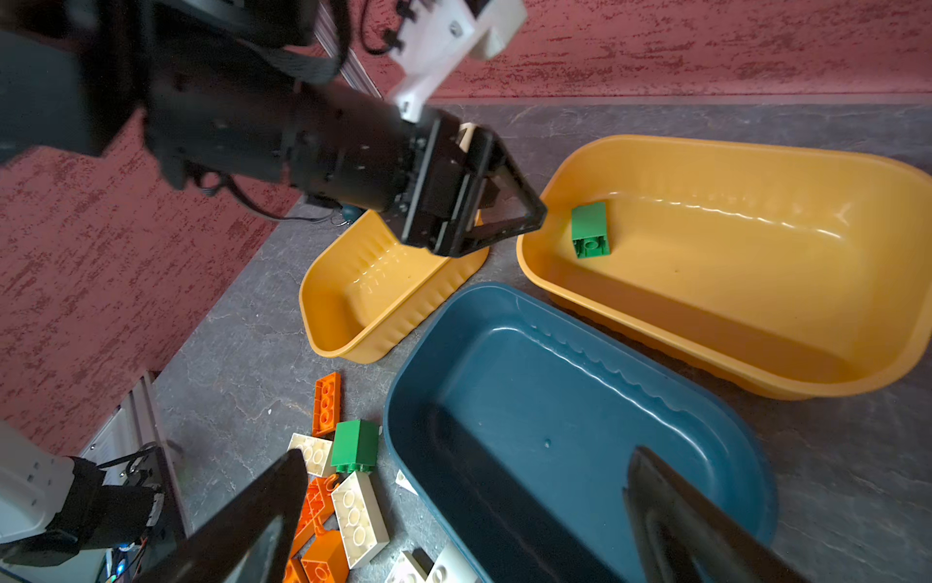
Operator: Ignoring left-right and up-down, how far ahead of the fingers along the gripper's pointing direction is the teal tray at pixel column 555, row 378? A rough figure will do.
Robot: Around 17 cm
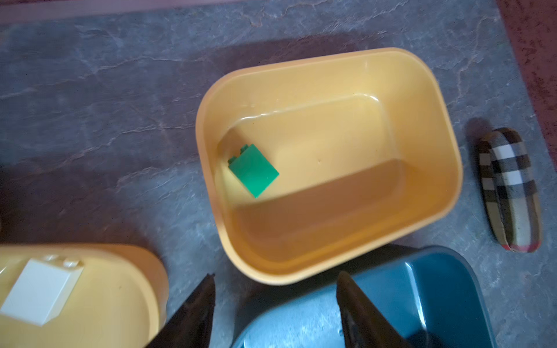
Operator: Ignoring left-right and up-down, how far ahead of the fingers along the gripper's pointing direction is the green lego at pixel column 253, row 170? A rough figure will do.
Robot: Around 10 cm
